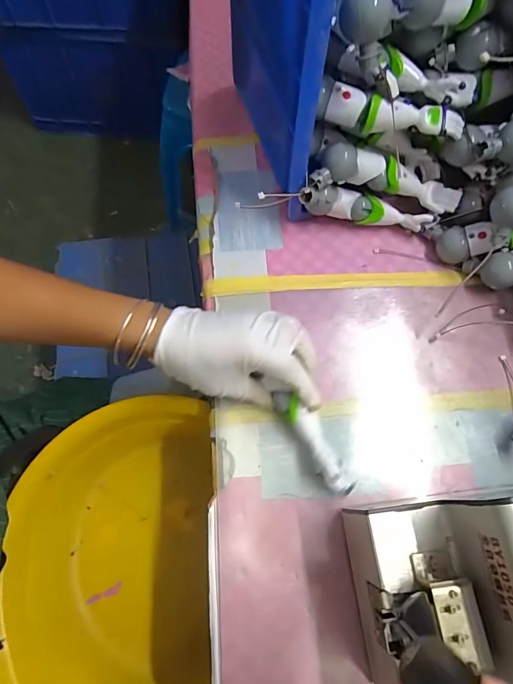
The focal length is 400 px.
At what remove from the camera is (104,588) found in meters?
0.45

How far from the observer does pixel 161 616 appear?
43.2 centimetres

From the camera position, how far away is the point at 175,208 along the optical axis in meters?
1.20

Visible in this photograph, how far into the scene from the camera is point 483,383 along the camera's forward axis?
1.293 feet

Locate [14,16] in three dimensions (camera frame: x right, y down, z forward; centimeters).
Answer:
(-66.2, -88.9, 110.5)

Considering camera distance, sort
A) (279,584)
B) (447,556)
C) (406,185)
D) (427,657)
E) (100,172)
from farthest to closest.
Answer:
(100,172) > (406,185) > (279,584) > (447,556) > (427,657)

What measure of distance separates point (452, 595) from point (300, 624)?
13.5 cm

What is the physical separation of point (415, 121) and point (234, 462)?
34.9 centimetres

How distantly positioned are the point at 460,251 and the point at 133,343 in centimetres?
33.9

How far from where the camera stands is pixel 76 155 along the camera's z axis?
155.5 cm

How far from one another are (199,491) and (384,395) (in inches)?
9.56

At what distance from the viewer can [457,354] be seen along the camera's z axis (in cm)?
40.2

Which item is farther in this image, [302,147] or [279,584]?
[302,147]

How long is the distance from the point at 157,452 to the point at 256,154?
1.235 ft

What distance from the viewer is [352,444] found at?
14.53 inches

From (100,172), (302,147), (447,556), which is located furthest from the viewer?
(100,172)

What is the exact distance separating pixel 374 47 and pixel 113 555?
0.55 m

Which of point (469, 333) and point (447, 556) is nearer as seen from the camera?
point (447, 556)

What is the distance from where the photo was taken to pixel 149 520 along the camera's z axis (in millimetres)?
470

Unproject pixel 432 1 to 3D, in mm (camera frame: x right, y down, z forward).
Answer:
(142, -274, 325)

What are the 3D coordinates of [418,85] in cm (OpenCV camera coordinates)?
(14.7, -23.3, 36.7)

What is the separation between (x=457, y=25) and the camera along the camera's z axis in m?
0.36

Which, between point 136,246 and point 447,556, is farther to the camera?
point 136,246
